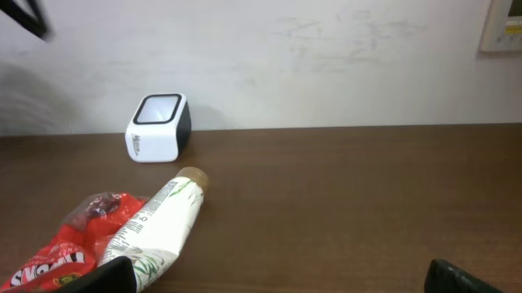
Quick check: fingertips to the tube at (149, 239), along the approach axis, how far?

16.6 cm.

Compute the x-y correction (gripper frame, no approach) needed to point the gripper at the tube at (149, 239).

Left 13.0 cm, then down 12.0 cm.

